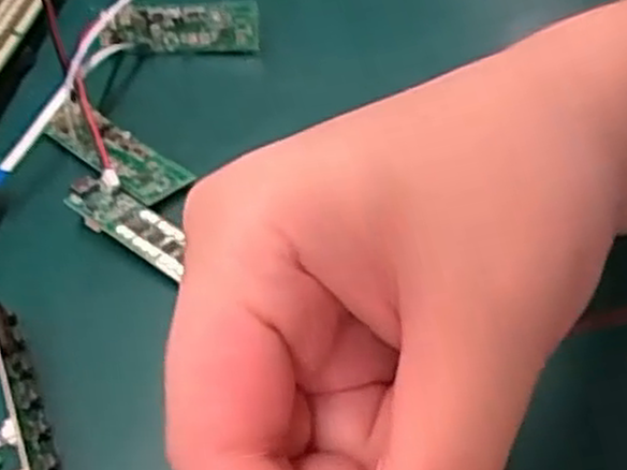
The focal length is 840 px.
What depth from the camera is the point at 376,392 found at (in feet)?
0.529

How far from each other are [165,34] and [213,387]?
0.298 metres

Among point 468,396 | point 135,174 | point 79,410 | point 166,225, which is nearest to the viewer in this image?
point 468,396

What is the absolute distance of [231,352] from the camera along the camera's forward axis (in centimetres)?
13.3

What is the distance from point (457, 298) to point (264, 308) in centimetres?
3.0

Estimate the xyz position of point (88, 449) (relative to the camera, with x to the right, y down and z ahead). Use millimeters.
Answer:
(-64, 61, 245)

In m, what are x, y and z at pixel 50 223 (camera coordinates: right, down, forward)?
(-0.097, -0.004, 0.317)

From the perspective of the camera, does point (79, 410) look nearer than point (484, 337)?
No

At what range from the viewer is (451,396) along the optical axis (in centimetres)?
12.9

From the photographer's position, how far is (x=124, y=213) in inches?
12.08

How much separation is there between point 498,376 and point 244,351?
0.131 feet

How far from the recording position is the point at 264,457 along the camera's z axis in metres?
0.135

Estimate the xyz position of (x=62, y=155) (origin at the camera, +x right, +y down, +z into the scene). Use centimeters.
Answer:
(-10.2, -3.3, 35.1)

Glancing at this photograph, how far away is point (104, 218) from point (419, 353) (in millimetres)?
200

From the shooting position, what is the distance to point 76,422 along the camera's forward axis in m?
0.252

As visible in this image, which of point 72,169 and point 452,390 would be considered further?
point 72,169

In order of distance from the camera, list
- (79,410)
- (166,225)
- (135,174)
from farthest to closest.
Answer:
(135,174) > (166,225) > (79,410)

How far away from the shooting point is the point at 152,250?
29.3cm

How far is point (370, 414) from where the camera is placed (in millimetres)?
160

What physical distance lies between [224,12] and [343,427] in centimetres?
27.5

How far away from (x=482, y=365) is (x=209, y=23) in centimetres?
30.0

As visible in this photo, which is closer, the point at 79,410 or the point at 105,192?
the point at 79,410

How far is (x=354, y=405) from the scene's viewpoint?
0.160 meters
